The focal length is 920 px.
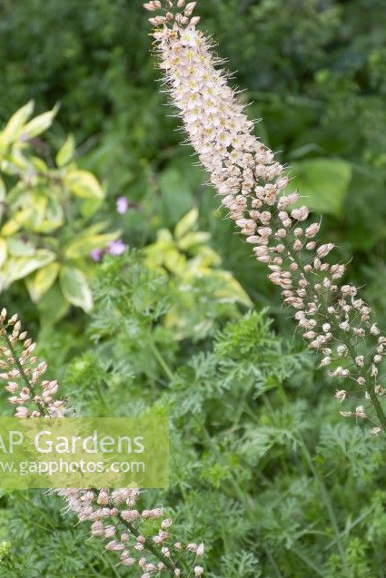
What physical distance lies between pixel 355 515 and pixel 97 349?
115 cm

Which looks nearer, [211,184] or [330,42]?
[211,184]

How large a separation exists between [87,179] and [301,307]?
235 cm

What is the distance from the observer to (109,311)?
286 cm

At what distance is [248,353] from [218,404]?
0.79 meters

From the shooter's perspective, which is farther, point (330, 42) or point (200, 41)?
point (330, 42)

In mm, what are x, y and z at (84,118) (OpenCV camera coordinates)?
(-658, -1040, 5574)

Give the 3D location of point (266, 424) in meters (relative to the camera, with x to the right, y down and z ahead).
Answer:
(0.22, 0.41, 2.80)

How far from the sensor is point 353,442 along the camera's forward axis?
8.60 ft

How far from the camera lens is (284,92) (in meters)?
5.76

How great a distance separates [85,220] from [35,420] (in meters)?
2.25

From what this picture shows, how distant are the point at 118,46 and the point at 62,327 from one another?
192 cm

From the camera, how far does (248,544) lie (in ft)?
9.17

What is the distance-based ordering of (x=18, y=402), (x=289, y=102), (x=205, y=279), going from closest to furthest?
(x=18, y=402), (x=205, y=279), (x=289, y=102)

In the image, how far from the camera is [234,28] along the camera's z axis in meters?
5.43

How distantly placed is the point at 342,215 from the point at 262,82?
1.33 meters

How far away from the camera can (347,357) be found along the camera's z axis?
1.99m

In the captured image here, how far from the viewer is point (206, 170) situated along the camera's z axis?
2.07 m

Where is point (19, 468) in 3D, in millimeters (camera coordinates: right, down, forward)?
(-465, 482, 2460)

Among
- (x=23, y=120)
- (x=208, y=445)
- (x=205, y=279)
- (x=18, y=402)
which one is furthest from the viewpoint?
(x=23, y=120)

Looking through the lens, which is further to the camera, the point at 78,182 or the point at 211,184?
the point at 78,182

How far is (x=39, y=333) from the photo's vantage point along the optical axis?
395 cm

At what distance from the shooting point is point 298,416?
2622mm
